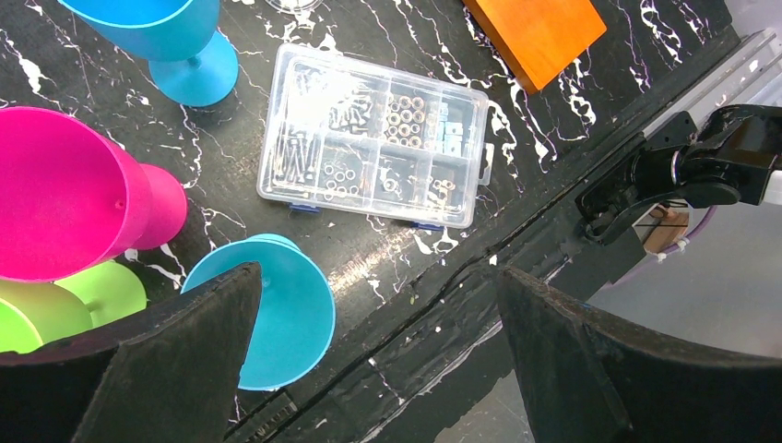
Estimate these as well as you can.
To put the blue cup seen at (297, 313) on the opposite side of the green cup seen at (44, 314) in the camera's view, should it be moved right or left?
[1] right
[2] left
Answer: 2
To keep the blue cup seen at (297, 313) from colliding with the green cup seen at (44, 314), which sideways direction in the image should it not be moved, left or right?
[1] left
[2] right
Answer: 1
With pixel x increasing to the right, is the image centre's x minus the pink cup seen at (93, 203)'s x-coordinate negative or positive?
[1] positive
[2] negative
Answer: 1
